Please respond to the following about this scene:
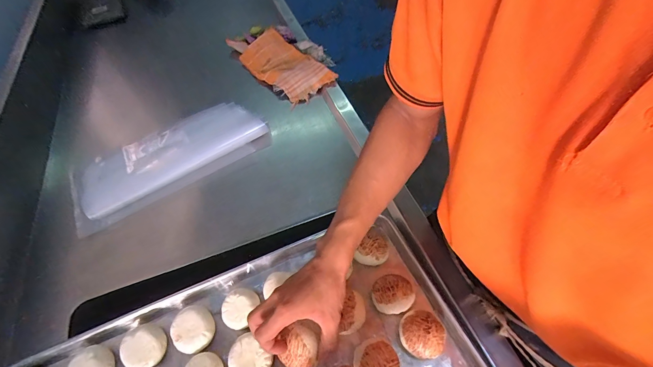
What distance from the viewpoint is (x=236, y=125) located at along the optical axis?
0.681m

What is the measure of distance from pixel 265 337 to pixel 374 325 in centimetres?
17.8

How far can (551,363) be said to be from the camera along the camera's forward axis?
378mm

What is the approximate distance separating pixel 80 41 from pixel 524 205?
1356mm

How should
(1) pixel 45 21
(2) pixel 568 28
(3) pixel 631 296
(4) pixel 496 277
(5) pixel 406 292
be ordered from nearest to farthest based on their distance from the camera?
(2) pixel 568 28 < (3) pixel 631 296 < (4) pixel 496 277 < (5) pixel 406 292 < (1) pixel 45 21

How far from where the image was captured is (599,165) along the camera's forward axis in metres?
0.199

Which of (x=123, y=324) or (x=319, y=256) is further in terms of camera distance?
(x=123, y=324)

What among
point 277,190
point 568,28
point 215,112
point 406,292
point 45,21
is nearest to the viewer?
point 568,28

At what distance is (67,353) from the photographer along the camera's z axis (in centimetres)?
43.6

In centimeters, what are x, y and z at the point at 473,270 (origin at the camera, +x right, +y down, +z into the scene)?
(17.9, 10.6, 37.7)

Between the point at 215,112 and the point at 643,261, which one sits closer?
the point at 643,261

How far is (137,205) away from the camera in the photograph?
58.7cm

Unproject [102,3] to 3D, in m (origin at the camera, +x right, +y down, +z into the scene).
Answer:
(-0.942, -0.758, 1.300)

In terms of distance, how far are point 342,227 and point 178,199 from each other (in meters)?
0.369

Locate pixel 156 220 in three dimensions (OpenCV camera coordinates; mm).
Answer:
(-317, 68, 577)

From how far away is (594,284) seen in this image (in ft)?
0.829

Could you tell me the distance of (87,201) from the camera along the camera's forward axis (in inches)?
23.49

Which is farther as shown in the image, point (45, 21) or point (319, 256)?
point (45, 21)

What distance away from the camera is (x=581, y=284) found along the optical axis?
0.866 ft

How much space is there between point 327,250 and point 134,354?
298 mm

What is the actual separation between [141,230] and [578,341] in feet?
2.131

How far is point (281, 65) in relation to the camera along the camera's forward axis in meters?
0.825

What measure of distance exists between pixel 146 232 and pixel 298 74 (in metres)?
0.501
